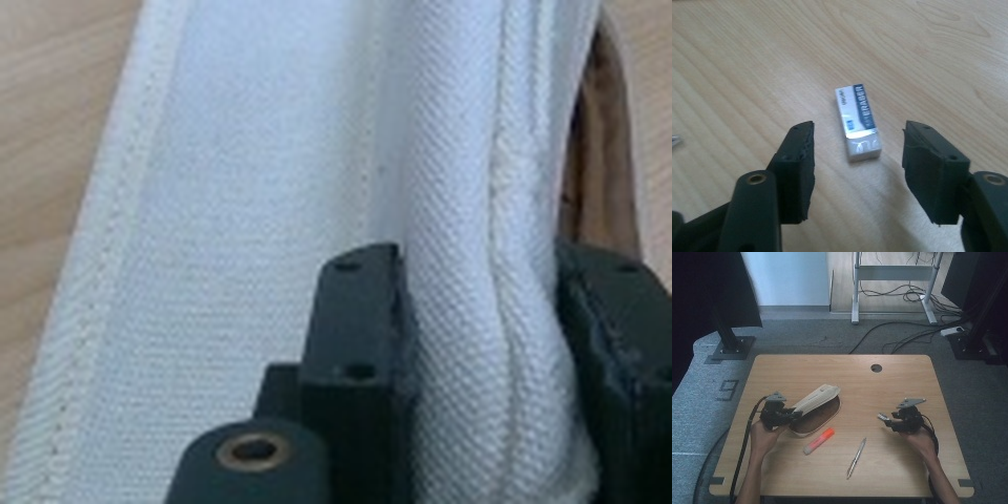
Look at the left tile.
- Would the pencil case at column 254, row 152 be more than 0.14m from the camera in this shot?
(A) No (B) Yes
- (B) Yes
